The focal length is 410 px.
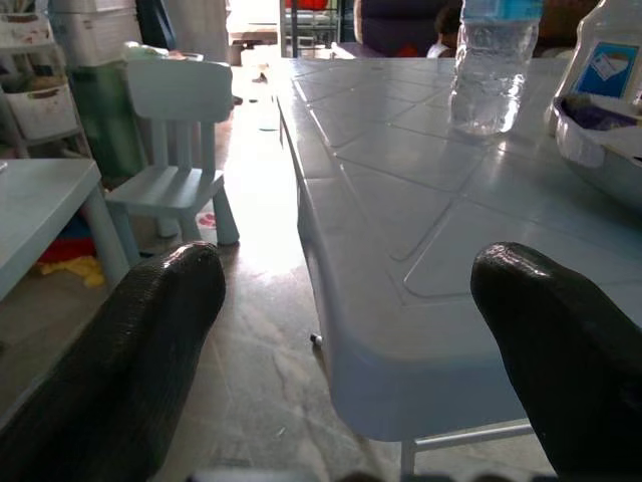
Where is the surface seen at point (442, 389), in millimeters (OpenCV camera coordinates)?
(43, 52, 145)

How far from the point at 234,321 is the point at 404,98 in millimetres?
847

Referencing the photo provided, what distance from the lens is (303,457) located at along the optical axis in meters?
0.869

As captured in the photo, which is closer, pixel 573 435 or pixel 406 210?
pixel 573 435

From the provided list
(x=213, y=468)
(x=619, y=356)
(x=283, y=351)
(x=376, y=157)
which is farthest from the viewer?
(x=283, y=351)

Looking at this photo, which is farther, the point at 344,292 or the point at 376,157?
the point at 376,157

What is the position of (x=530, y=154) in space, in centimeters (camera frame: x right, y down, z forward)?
(17.6, -7.5, 34.5)

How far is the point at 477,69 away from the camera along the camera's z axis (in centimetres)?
36.0

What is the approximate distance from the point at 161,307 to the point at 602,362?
0.070 meters

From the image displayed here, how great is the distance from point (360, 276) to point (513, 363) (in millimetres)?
101

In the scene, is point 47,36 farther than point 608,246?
Yes

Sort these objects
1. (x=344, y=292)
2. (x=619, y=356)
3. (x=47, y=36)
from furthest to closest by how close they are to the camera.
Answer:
(x=47, y=36) > (x=344, y=292) > (x=619, y=356)

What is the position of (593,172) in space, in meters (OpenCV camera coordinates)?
(0.159, -0.041, 0.238)

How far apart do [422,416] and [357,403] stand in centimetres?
2.5

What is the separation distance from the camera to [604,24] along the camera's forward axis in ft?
1.085

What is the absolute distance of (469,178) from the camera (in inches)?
11.68

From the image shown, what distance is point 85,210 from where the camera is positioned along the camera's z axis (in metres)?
1.043

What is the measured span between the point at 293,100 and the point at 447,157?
0.236 meters

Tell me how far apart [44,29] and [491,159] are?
1547 millimetres

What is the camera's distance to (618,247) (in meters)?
0.218

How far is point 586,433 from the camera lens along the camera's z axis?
0.065 m

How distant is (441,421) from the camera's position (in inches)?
6.03

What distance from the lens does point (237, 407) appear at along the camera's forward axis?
955 mm
